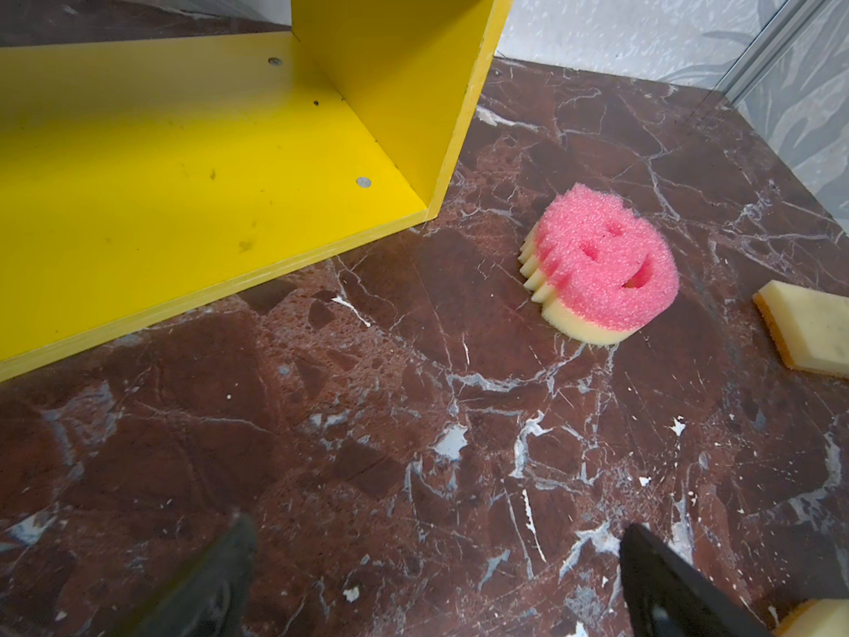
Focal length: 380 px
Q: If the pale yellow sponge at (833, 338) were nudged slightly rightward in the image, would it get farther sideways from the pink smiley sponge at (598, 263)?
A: yes
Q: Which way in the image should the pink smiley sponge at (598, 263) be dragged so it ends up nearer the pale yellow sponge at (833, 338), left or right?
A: right
